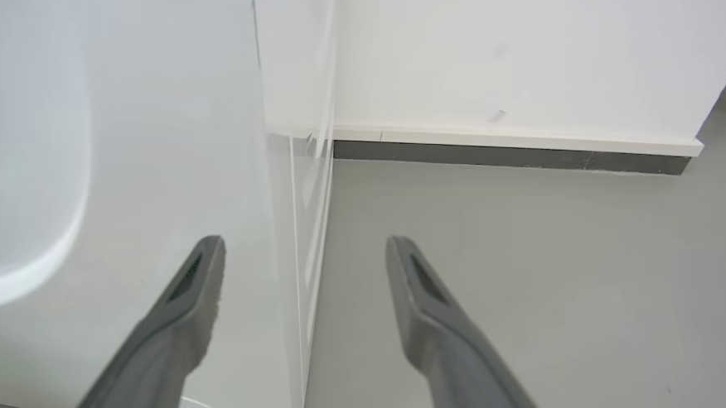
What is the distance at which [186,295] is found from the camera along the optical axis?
0.083m

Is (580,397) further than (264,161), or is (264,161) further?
(580,397)

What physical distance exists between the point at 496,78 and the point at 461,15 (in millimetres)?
128

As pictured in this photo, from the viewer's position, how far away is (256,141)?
0.164 meters

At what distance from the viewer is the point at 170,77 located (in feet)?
0.476

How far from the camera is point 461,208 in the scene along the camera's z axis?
0.762 metres

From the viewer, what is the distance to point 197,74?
14.5 cm

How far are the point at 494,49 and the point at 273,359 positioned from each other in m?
0.644

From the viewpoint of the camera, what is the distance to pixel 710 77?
0.751 metres

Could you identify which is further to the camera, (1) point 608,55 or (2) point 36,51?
(1) point 608,55

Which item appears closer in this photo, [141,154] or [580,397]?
[141,154]

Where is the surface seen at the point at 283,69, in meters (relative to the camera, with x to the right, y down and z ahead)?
(-0.038, -0.064, 0.194)

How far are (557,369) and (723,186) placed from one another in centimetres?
58.9

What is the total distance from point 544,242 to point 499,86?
279 millimetres

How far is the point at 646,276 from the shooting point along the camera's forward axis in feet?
2.178

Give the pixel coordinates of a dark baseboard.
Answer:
(516, 159)

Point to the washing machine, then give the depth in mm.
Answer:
[167,137], 161 mm

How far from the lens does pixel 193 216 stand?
18.9 centimetres

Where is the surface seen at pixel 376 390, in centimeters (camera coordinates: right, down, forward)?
(1.6, 22.4, 48.8)
